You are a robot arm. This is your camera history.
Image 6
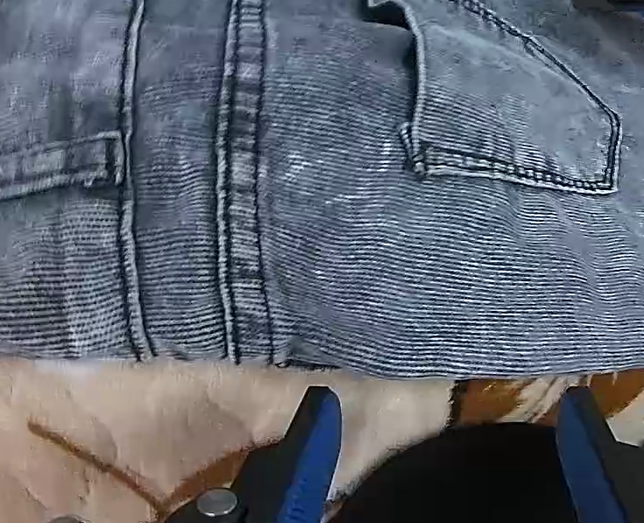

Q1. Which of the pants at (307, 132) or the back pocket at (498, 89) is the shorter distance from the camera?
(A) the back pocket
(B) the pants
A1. B

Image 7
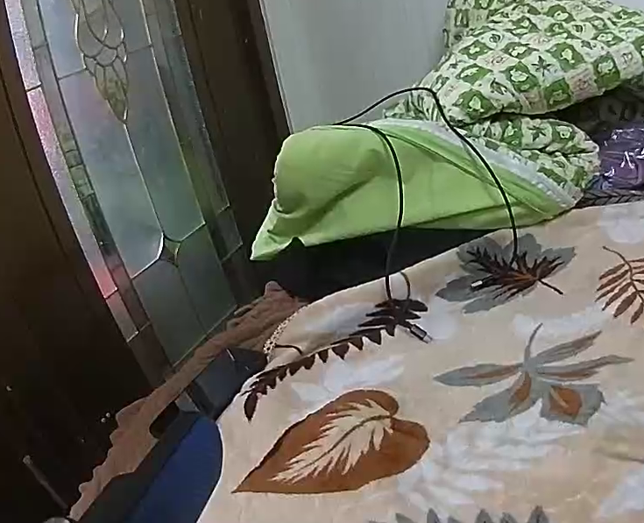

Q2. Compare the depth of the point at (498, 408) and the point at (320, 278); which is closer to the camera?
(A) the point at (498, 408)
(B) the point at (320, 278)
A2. A

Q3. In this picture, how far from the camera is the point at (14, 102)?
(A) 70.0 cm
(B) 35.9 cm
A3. A

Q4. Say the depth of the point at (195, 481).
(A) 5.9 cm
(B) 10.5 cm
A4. B

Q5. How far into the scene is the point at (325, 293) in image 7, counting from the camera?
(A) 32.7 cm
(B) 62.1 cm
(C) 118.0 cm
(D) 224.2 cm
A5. B

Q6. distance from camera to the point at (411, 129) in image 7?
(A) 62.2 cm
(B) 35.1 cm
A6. A

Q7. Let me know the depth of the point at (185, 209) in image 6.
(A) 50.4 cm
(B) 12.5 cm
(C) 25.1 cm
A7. B

